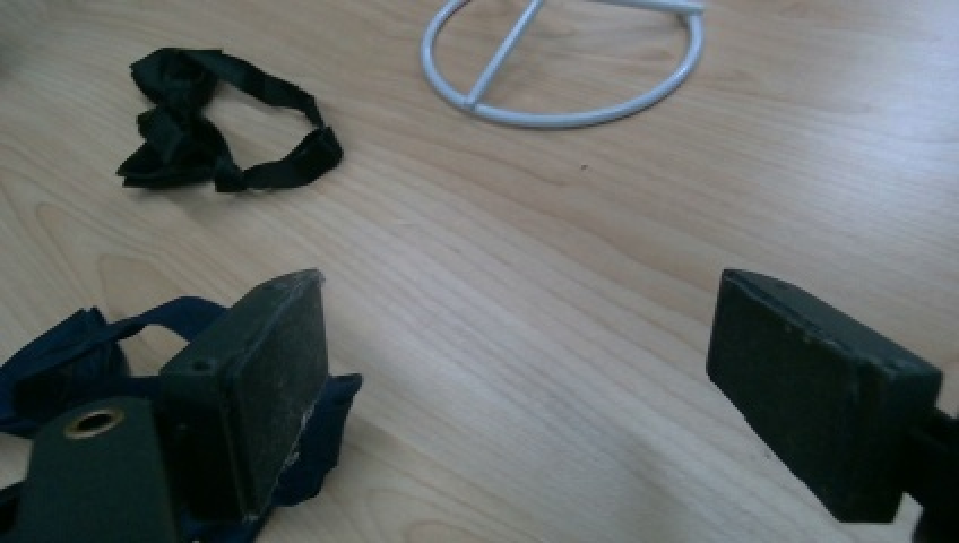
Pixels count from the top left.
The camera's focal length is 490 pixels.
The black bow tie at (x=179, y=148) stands 0.04m high.
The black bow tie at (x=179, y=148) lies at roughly 0.19m from the camera.
